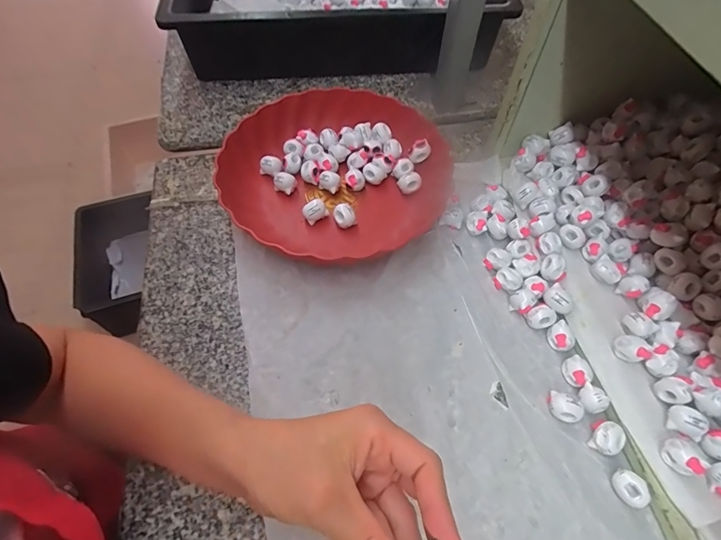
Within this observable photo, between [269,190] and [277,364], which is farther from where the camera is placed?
[269,190]

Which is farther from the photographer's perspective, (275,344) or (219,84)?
(219,84)

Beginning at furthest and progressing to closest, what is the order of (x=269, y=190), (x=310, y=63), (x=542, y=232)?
1. (x=310, y=63)
2. (x=269, y=190)
3. (x=542, y=232)

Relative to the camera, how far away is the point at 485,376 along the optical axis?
357 mm

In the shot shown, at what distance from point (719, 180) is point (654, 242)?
0.090m

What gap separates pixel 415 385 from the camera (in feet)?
1.165

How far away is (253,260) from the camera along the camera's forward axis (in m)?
0.423

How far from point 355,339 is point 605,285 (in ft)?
0.819

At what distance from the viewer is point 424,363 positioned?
1.198 feet

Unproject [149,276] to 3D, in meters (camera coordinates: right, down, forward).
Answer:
(-0.217, 0.007, 0.414)

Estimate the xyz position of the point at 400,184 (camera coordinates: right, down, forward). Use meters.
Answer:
(0.047, -0.099, 0.470)

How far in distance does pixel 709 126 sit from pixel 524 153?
0.576ft

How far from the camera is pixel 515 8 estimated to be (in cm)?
52.8

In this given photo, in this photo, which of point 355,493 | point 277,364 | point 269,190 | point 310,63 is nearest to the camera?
point 355,493

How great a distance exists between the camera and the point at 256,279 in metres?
0.409

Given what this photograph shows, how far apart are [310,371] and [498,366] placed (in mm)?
169

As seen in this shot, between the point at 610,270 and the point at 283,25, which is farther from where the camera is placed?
the point at 283,25

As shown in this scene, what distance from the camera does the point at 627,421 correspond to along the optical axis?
1.075ft

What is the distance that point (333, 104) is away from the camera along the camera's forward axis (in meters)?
0.512

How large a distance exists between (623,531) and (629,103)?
411 mm

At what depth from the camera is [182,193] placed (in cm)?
47.4

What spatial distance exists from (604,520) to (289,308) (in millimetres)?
306

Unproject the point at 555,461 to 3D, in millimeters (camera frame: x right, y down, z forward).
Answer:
(156, 153, 321)
